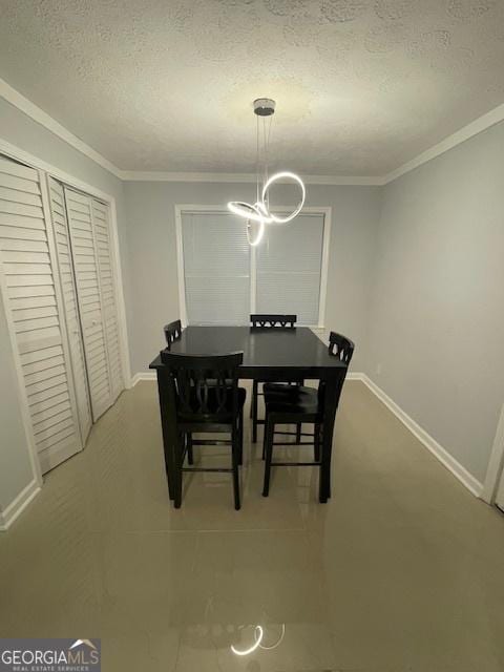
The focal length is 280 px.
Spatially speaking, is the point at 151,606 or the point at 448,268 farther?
the point at 448,268

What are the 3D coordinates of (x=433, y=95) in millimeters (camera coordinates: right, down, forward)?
(1049, -1396, 1594)

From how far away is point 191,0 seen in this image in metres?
1.03

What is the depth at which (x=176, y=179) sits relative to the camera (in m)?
3.07

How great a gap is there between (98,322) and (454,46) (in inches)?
117

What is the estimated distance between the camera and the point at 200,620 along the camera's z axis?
45.9 inches

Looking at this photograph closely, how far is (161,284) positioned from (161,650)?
3.05 metres

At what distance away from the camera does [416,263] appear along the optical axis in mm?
2539

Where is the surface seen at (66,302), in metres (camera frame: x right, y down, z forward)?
(-1.40, -0.25, 2.08)

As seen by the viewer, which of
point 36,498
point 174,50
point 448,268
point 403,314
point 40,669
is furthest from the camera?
point 403,314

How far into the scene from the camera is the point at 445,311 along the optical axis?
84.7 inches

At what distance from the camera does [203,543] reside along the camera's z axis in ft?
4.87

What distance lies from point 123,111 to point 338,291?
2.70m

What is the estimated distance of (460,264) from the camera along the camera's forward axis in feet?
6.61

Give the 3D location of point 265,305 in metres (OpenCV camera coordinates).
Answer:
(0.17, -0.39, 3.49)

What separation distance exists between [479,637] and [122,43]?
296cm

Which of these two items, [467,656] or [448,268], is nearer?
[467,656]

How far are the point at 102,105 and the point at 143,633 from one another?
109 inches

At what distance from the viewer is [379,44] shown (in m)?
1.23

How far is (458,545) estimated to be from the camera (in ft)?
4.90

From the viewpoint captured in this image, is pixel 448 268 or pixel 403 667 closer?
pixel 403 667

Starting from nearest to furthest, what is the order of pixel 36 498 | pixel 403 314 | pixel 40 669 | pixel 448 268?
pixel 40 669, pixel 36 498, pixel 448 268, pixel 403 314

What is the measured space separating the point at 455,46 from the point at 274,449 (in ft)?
8.48
